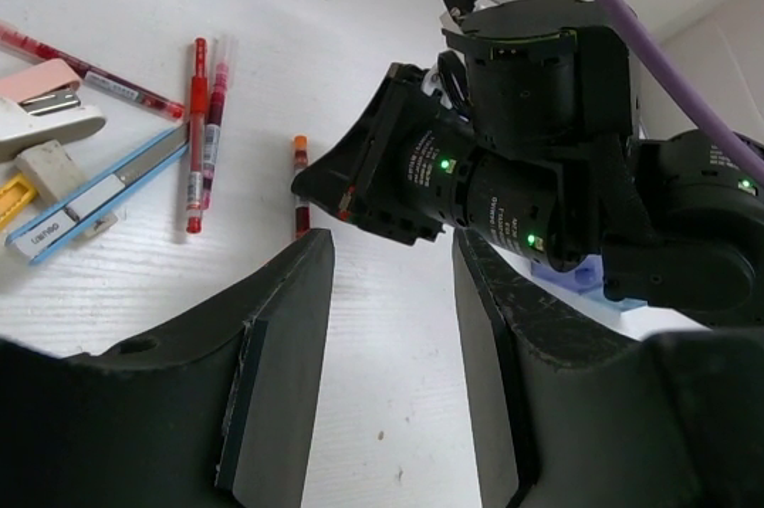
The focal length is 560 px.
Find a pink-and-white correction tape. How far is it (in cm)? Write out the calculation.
Location: (26, 109)
Edge pixels: (12, 75), (38, 143)
Apparent size = √((38 - 12)² + (143 - 75)²) = 73 px
Physical size ≈ 3.7 cm
Depth = focal length · physical size / apparent size = 560 · 3.7 / 73 = 28.4 cm
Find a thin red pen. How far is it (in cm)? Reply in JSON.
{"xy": [75, 64], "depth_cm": 32.3}
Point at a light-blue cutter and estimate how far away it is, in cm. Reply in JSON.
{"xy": [97, 199], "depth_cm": 28.1}
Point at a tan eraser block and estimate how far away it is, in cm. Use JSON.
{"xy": [51, 168], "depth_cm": 28.2}
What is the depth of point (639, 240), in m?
0.22
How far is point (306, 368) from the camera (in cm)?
11.3
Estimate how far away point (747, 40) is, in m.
0.82
